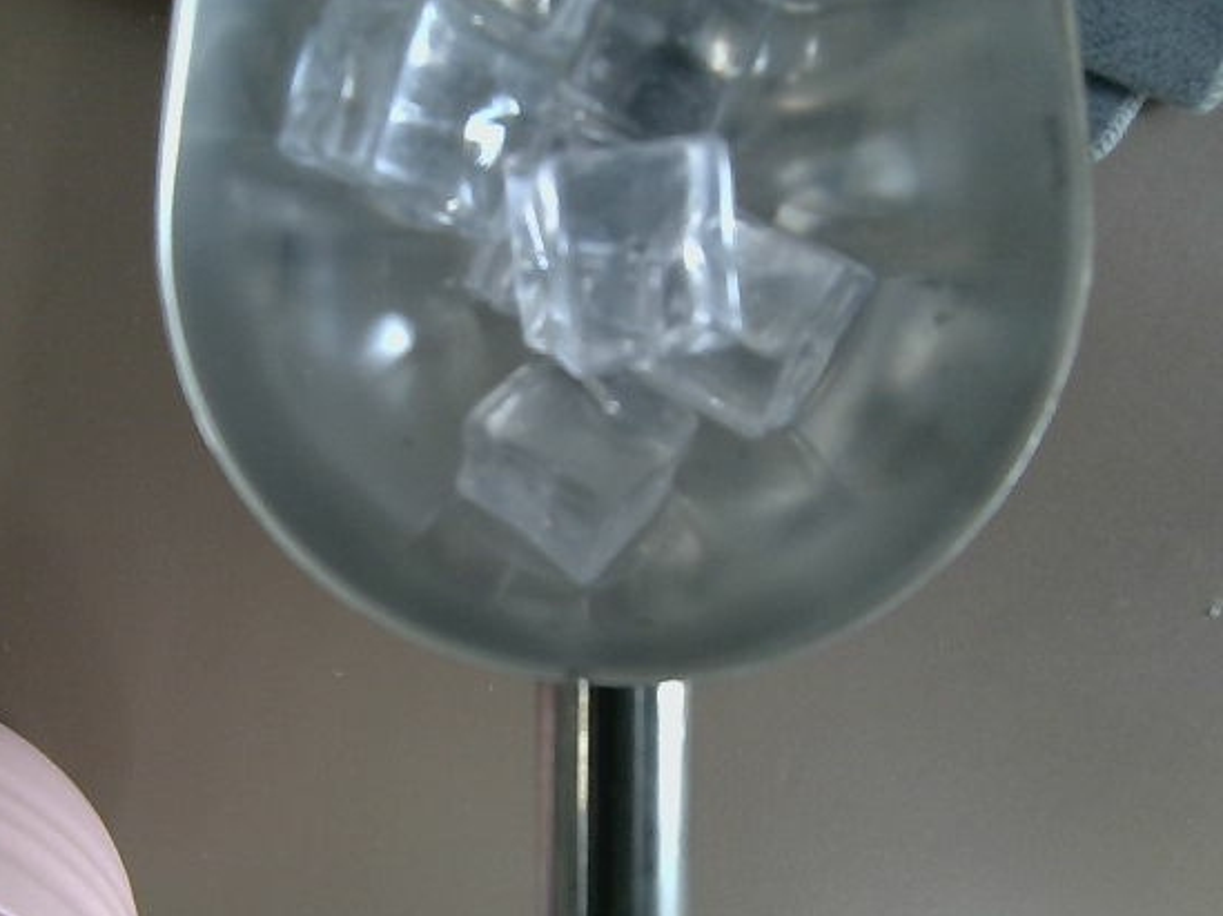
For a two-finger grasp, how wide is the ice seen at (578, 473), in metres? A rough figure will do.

0.02 m.

